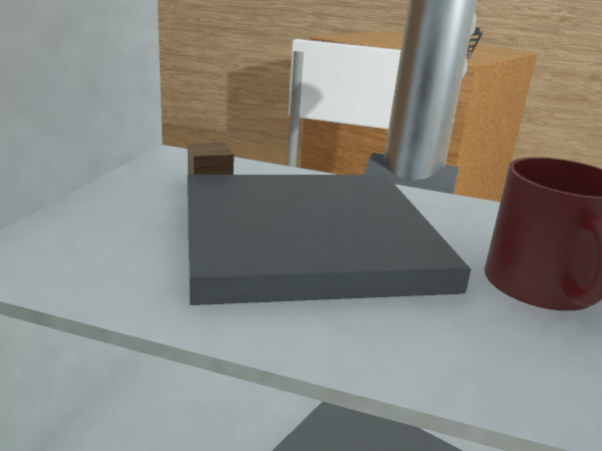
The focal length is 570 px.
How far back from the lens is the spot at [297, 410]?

59.7 cm from the camera.

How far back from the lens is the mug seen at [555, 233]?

35.5 cm from the camera.

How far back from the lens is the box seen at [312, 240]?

39.5 cm from the camera.

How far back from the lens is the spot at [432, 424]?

28.1 cm from the camera.

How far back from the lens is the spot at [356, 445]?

53.3 cm from the camera.

